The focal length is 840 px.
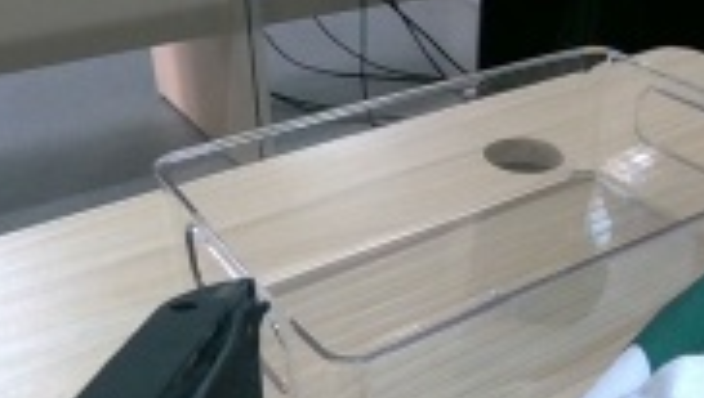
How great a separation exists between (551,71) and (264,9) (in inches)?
49.30

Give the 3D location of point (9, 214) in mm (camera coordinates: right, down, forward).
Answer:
(-633, 34, 1658)

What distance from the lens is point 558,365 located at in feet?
1.120

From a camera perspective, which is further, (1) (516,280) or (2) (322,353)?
(1) (516,280)

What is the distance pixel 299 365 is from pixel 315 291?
132 millimetres

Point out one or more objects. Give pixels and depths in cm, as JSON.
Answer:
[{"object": "tray", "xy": [500, 210], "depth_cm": 45.7}]

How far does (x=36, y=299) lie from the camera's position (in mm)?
396

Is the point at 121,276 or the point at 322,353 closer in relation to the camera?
the point at 322,353

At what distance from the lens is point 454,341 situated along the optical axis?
0.888 ft

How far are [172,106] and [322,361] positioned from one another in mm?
1915

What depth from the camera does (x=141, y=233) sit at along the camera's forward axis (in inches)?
17.54

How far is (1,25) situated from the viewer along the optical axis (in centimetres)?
141.5

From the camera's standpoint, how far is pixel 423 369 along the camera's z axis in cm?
27.5

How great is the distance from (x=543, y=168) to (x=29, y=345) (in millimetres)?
292

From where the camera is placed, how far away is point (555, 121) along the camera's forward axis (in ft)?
1.733

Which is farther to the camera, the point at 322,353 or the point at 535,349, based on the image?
the point at 535,349

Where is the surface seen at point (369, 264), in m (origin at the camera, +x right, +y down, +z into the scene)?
(0.010, 0.033, 0.414)

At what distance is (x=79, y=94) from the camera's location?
7.008ft
